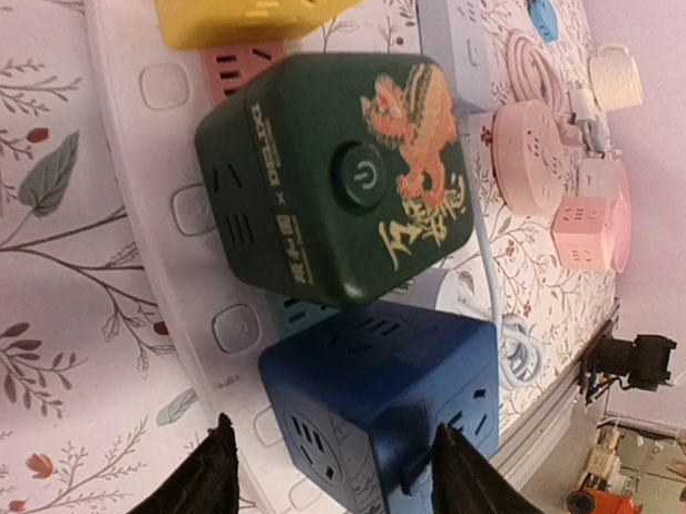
1. Find which of the surface at (x=609, y=368) and the surface at (x=52, y=376) lies farther from the camera.
surface at (x=609, y=368)
2. Which lies at the greater depth: the surface at (x=538, y=132) or the surface at (x=166, y=353)?
surface at (x=538, y=132)
3. Depth to the surface at (x=488, y=343), please. Measure in cm.
11
